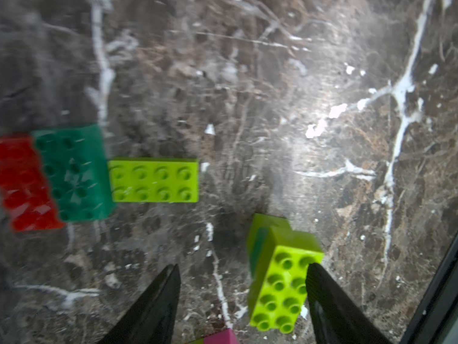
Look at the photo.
Distance from the claw tips to the lime brick at (277,294) is estimated at 5.5 cm.
Laterally, the green toy block at (154,180) lies away from the gripper tips by 6.4 cm to the left.
Along the tool axis, the green toy block at (154,180) sits beyond the tool tip by 6.7 cm.
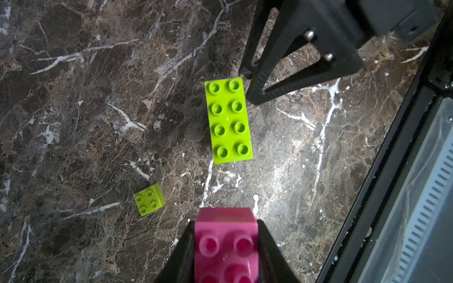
Distance from the claw tips to the pink brick at (225,226) is estimated at 1.9 cm.
Along the tool axis, the lime green brick at (225,97) sits beyond the tool tip by 6.5 cm.
